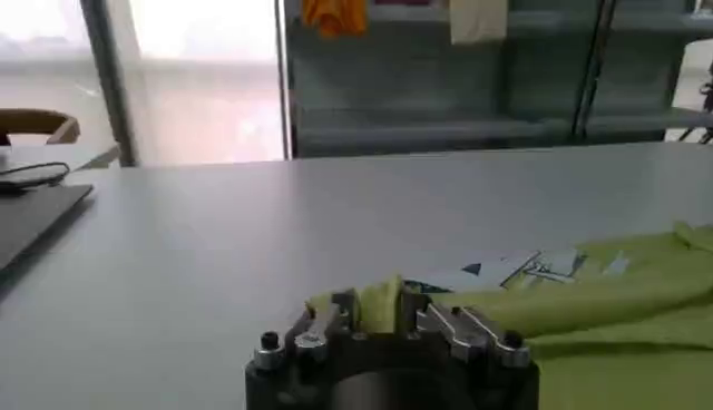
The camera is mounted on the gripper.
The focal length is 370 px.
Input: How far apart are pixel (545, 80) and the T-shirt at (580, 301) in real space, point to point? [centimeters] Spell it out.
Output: One hundred thirty-five centimetres
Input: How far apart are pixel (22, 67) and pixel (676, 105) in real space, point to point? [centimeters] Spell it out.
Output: Three hundred centimetres
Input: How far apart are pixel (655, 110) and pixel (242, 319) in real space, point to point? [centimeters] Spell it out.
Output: Two hundred twelve centimetres
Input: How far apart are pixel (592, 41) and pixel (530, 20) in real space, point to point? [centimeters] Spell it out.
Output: Twenty centimetres
